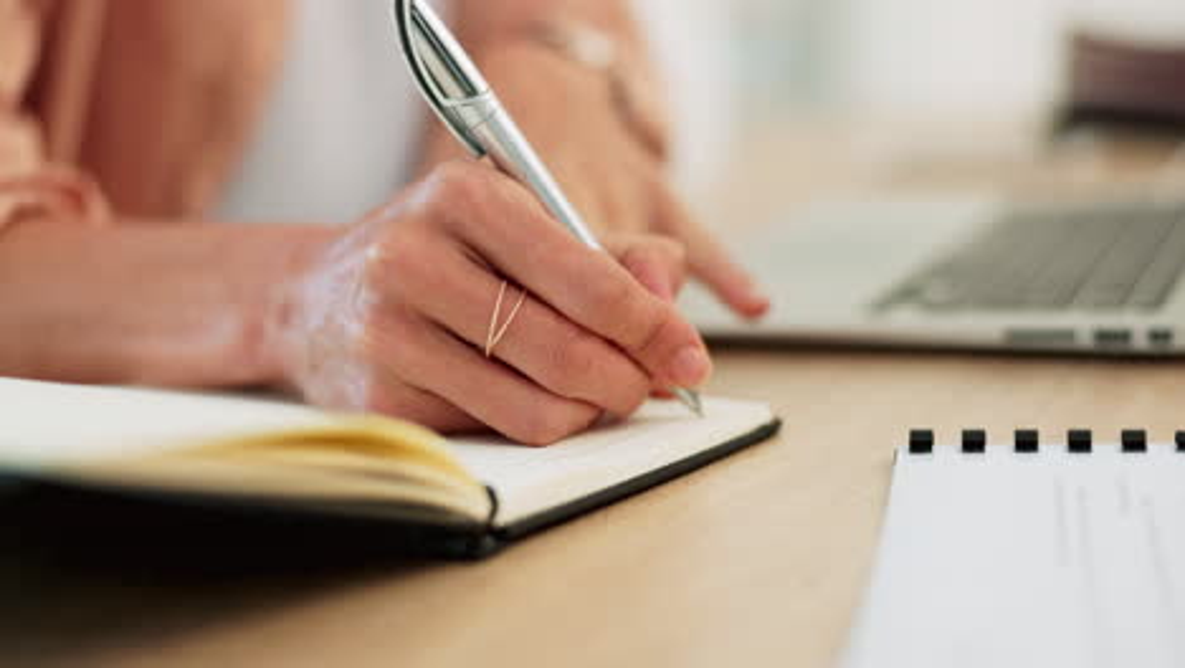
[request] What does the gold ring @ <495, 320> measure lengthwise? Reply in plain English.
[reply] Best guess, 23 mm.
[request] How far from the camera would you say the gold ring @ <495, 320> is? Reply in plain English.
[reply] The depth is 682 mm.
